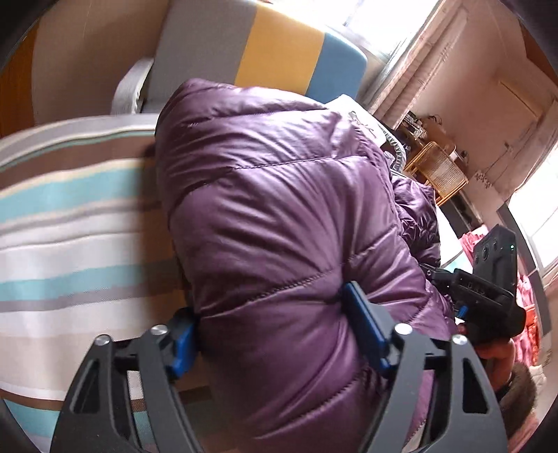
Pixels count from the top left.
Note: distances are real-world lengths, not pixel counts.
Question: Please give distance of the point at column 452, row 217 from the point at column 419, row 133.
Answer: 1181 millimeters

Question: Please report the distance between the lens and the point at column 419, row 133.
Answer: 1451 millimeters

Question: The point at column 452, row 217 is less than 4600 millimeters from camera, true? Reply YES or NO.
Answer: YES

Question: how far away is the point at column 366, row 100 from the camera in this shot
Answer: 1285 millimeters

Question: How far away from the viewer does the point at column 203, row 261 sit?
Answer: 92 millimeters

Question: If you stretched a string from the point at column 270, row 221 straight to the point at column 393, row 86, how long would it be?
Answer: 1685 millimeters

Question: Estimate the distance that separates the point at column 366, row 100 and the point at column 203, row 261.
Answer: 1702 millimeters

